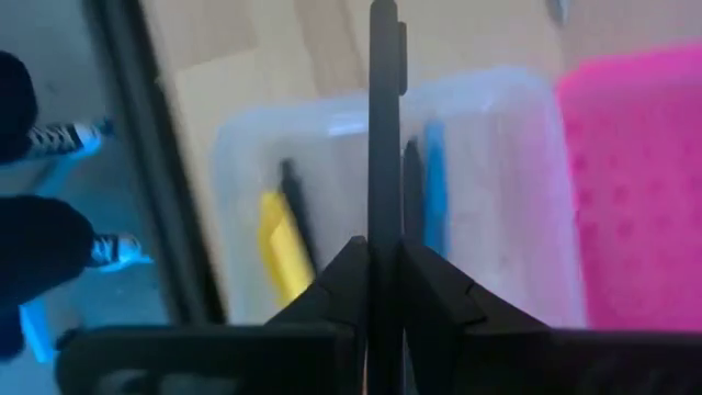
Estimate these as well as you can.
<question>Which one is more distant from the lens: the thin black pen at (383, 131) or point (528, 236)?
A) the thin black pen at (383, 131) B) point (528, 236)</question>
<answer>B)</answer>
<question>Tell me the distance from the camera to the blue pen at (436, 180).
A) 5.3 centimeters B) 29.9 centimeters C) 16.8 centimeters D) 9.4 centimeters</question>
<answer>C)</answer>
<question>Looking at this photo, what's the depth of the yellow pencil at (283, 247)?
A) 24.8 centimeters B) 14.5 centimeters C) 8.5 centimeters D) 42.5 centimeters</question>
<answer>B)</answer>
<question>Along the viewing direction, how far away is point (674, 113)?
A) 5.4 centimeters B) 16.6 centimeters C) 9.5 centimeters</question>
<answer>B)</answer>
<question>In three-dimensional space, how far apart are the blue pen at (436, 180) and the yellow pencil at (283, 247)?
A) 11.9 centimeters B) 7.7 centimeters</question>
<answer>B)</answer>
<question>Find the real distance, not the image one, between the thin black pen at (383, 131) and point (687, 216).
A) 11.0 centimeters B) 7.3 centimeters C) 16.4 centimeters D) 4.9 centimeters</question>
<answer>C)</answer>
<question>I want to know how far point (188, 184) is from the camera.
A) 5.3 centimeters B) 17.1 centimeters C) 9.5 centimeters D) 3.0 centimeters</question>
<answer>B)</answer>
